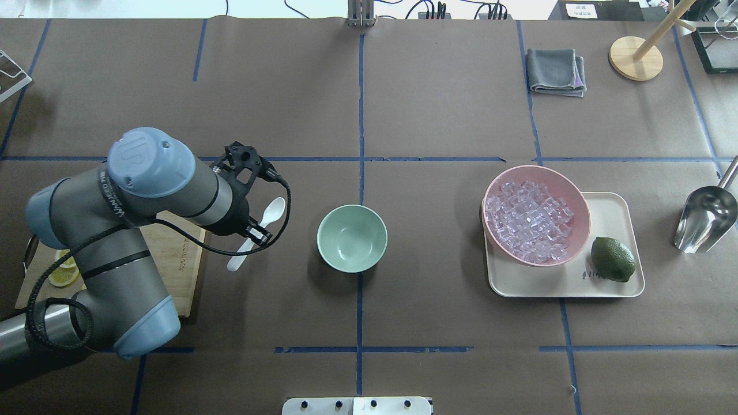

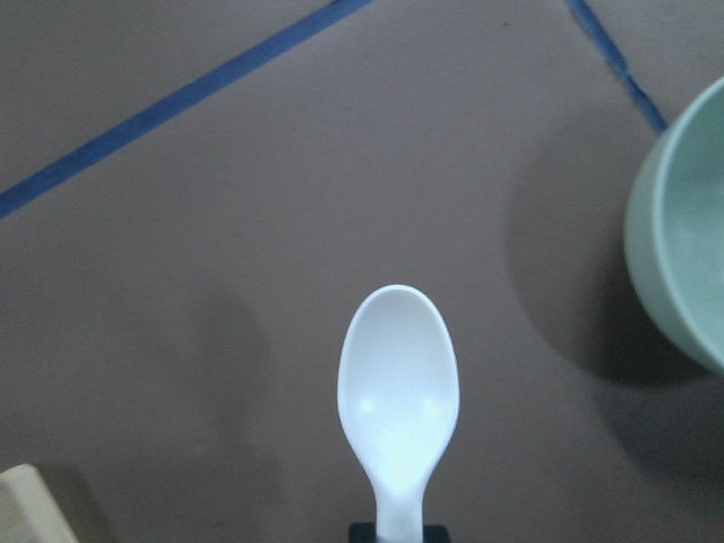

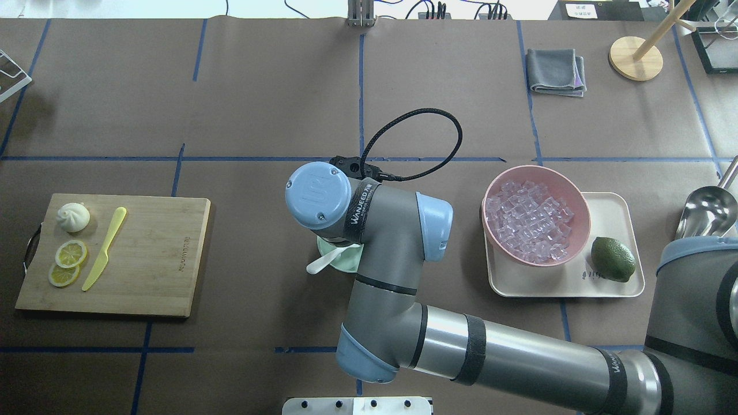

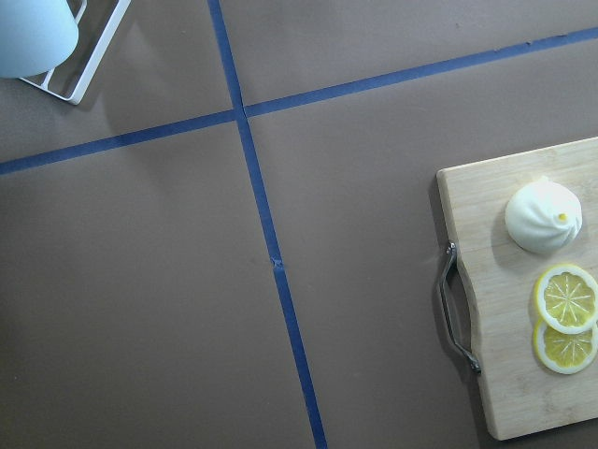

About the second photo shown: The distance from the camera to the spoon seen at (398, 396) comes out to 14.8 centimetres.
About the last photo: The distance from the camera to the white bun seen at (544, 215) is 34.0 centimetres.
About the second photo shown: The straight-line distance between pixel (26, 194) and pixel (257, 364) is 12.6 centimetres.
